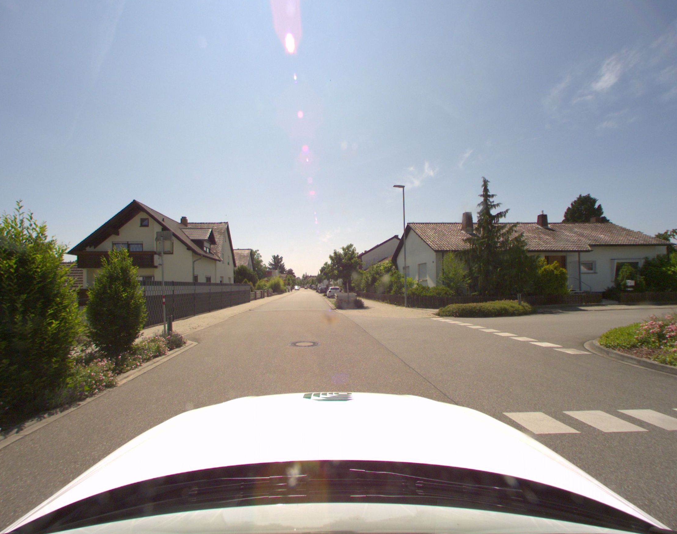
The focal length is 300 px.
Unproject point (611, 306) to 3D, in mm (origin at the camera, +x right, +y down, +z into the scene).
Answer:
(17084, 2487, 19588)

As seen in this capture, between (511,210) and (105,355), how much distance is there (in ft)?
68.8

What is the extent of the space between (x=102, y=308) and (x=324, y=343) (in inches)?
201

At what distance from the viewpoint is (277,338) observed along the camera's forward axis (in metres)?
8.60

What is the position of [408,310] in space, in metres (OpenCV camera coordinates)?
(4.22, 2.65, 18.30)

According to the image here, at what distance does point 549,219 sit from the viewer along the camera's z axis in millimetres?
27163

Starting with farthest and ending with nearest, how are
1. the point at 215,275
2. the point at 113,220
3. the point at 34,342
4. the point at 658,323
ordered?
the point at 215,275, the point at 113,220, the point at 658,323, the point at 34,342

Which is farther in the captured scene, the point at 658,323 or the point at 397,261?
the point at 397,261

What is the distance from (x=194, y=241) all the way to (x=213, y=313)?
424 inches

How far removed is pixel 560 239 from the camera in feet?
80.0

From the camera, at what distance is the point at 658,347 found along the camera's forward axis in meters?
6.70

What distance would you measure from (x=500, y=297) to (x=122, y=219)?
92.3 feet

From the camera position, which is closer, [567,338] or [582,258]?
[567,338]

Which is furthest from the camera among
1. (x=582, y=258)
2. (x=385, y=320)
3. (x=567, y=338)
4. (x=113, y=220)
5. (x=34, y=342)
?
(x=582, y=258)

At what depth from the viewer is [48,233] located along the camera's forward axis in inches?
164

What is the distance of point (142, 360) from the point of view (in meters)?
6.03

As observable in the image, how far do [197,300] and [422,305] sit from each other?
13560 mm

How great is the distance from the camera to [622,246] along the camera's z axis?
2447cm

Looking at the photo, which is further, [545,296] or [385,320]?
[545,296]

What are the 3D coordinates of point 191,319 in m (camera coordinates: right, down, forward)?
(-7.83, 2.74, 15.30)

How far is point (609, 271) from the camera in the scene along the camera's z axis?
24.5 meters

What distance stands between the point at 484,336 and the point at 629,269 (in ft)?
66.4

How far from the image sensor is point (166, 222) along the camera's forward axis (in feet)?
87.8
